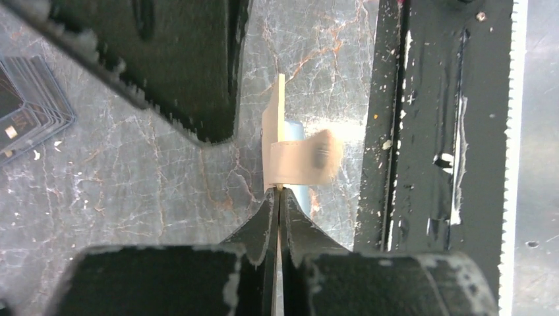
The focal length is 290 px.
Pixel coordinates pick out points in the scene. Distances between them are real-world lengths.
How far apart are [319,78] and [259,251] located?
0.880ft

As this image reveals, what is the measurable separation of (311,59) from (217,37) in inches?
10.42

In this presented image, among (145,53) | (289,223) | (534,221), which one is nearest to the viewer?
(145,53)

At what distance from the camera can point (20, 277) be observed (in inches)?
11.63

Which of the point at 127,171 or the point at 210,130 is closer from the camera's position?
the point at 210,130

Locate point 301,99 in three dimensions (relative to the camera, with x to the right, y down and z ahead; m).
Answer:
(0.019, -0.065, 0.310)

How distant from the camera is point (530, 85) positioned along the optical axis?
1.002 feet

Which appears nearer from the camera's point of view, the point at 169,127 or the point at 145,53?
the point at 145,53

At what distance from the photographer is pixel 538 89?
0.30m

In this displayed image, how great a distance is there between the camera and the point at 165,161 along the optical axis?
1.001ft

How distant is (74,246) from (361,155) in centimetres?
31.8

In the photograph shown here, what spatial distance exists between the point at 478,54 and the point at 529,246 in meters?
0.21

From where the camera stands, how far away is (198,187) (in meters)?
0.30

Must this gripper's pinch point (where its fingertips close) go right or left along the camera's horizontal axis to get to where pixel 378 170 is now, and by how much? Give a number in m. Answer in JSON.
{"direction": "right", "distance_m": 0.104}

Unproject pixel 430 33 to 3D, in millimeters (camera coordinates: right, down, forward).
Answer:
(161, -139, 313)

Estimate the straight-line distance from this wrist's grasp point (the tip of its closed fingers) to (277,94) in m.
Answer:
0.06

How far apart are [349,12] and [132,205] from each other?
31.7cm

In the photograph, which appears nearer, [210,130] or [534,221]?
[210,130]

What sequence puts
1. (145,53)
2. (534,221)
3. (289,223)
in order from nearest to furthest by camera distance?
(145,53) < (289,223) < (534,221)

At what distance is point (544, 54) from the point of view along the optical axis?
1.013 ft

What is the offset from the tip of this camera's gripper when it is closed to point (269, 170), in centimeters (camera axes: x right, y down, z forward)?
(-0.5, -1.2, 0.0)

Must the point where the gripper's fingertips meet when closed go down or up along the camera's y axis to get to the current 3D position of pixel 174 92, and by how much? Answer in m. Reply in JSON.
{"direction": "up", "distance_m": 0.033}

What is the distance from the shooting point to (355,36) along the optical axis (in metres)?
0.32

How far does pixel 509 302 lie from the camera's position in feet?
0.93

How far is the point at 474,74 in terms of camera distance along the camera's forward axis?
30.6cm

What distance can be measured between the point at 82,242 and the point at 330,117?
294 mm

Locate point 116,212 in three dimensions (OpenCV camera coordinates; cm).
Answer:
(-17.8, 5.7, 30.1)
